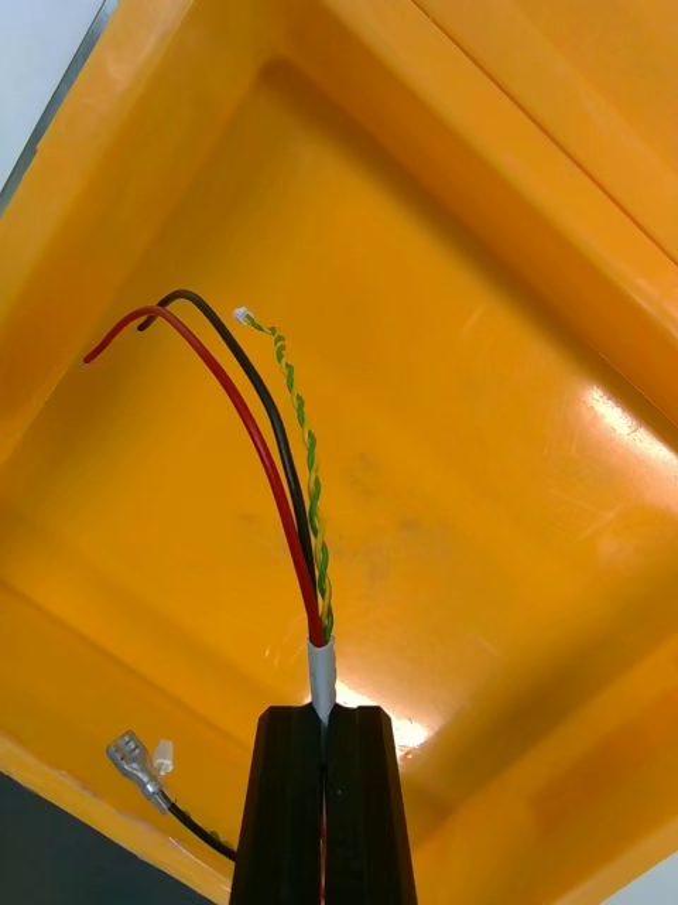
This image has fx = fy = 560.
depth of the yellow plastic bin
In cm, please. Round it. 22 centimeters
